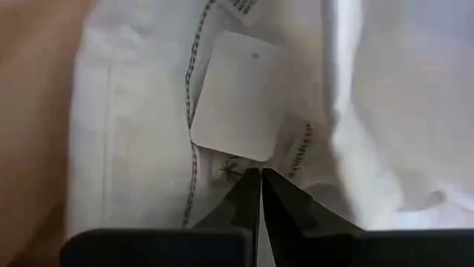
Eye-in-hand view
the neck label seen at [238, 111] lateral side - left
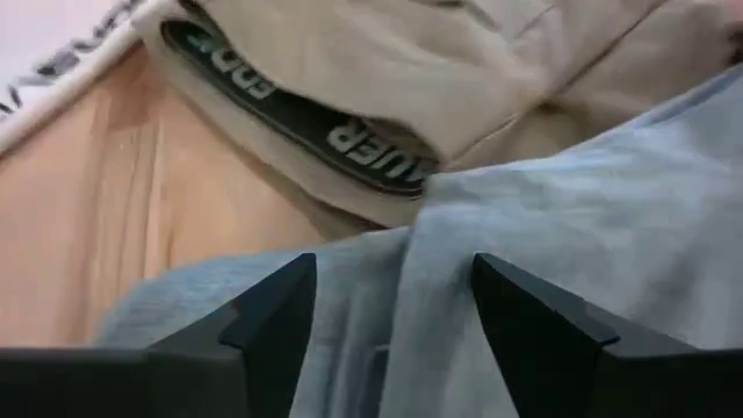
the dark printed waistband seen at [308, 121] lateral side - left
